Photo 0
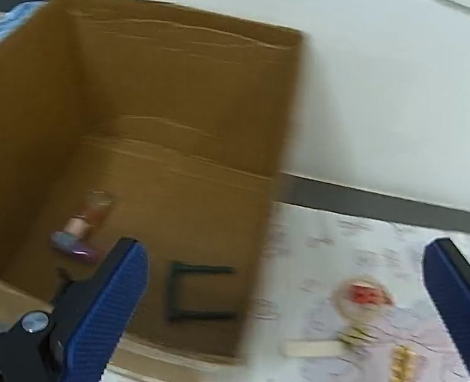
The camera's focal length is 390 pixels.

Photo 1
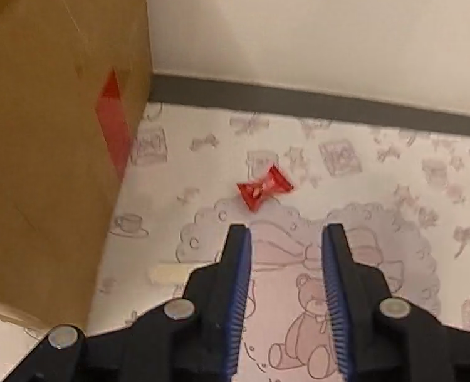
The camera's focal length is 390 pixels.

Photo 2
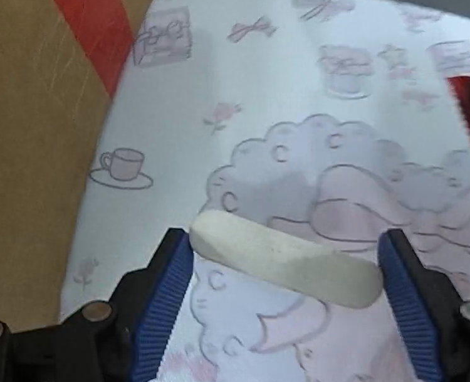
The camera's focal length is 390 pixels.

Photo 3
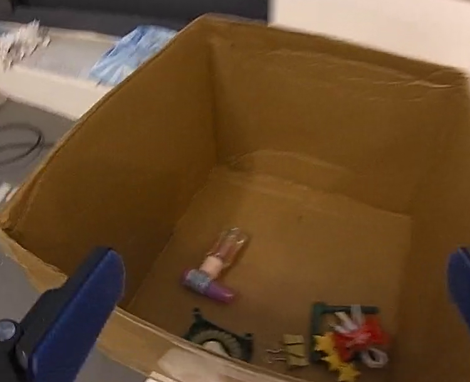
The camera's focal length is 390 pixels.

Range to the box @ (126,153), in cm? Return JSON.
{"value_cm": 32.1}
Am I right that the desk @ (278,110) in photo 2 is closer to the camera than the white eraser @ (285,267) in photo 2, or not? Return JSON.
{"value": false}
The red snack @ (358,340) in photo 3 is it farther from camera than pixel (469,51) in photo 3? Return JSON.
{"value": true}
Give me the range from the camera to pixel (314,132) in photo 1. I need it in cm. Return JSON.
{"value_cm": 39.7}
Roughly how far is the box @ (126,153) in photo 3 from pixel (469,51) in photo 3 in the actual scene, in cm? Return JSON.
{"value_cm": 32.6}
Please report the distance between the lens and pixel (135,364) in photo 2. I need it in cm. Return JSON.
{"value_cm": 7.5}
